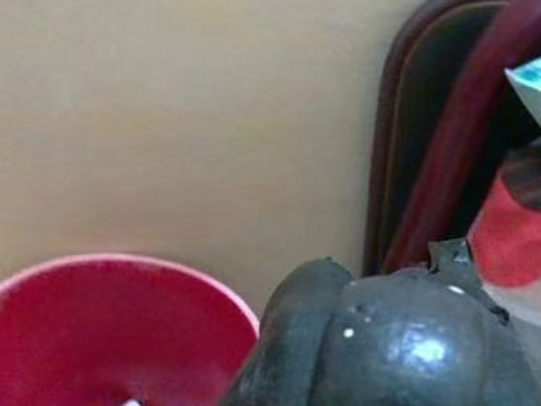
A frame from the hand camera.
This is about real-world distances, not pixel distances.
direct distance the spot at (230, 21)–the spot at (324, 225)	0.27 m.
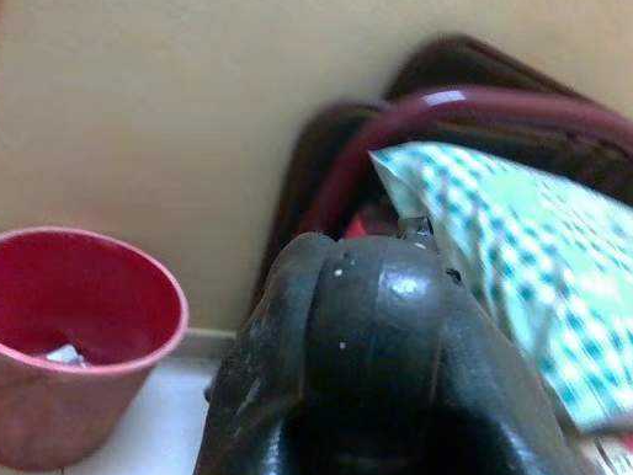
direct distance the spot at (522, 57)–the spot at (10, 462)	1.00 m.
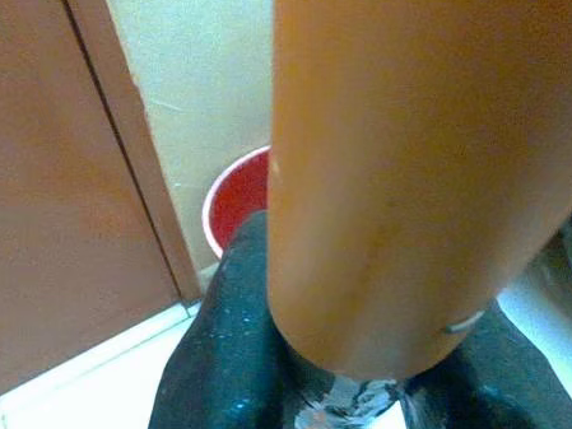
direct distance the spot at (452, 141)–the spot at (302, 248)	0.02 m.
